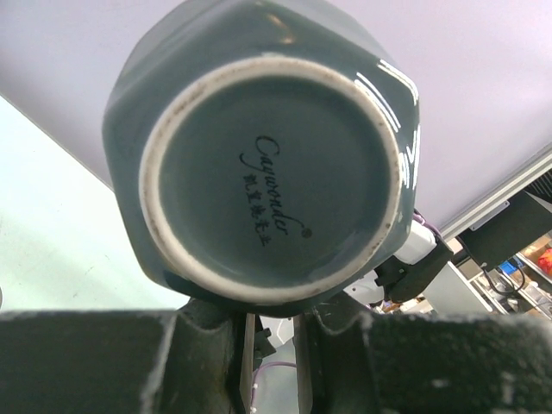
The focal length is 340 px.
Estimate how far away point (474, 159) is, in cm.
75.5
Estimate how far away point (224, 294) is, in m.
0.076
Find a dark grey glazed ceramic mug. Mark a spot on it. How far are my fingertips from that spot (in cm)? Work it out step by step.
Where the fingertips would meet: at (274, 249), depth ≈ 14.9 cm
Dark grey glazed ceramic mug: at (261, 129), depth ≈ 6.8 cm
Ahead = object depth − fingertip depth = 6.8 − 14.9 = -8.1 cm
Right of the fingertips ≈ -0.2 cm
Down from the fingertips ≈ -3.4 cm
Straight-line distance = √(ahead² + right² + down²) = √((-8.1)² + (-0.2)² + (-3.4)²) = 8.8 cm
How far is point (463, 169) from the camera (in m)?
0.764
